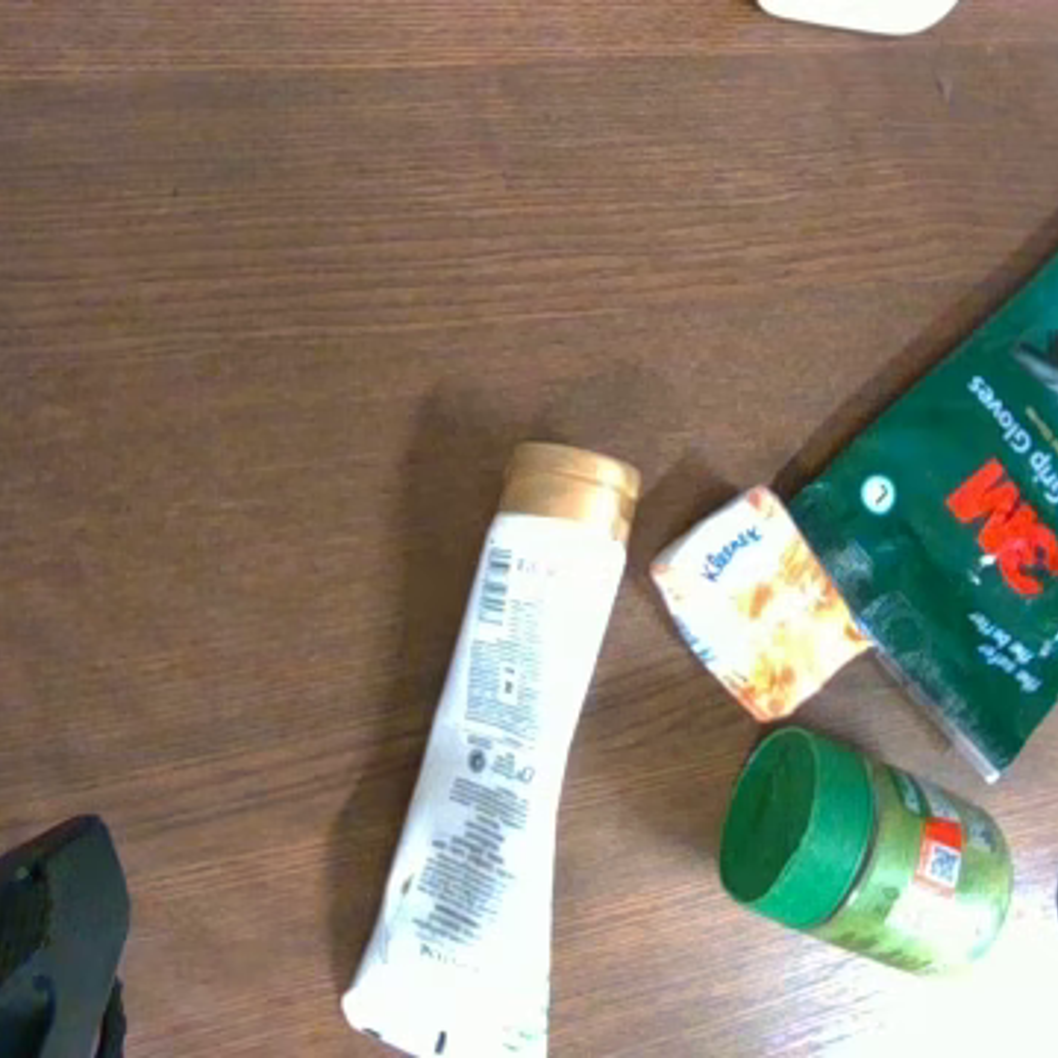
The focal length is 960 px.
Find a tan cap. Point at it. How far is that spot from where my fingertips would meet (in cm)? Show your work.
Where the fingertips would meet: at (588, 869), depth ~ 9.5 cm
Tan cap: at (568, 483), depth ~ 32.2 cm
Forward = object depth - fingertip depth = 32.2 - 9.5 = 22.7 cm
Right of the fingertips ~ -0.9 cm
Down from the fingertips ~ -5.0 cm
Distance = sqrt(forward**2 + right**2 + down**2) = sqrt(22.7**2 + (-0.9)**2 + (-5.0)**2) = 23.3 cm
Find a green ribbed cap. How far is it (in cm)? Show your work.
Location: (794, 836)
Opposite edges: (769, 915), (827, 739)
Size in the image = sqrt((827 - 769)**2 + (915 - 739)**2) = 185 px
True size ~ 6.2 cm
Distance = focal length * true size / size in the image = 960 * 6.2 / 185 = 32.2 cm
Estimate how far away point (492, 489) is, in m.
0.361
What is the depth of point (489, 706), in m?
0.320
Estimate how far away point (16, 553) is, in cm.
32.0
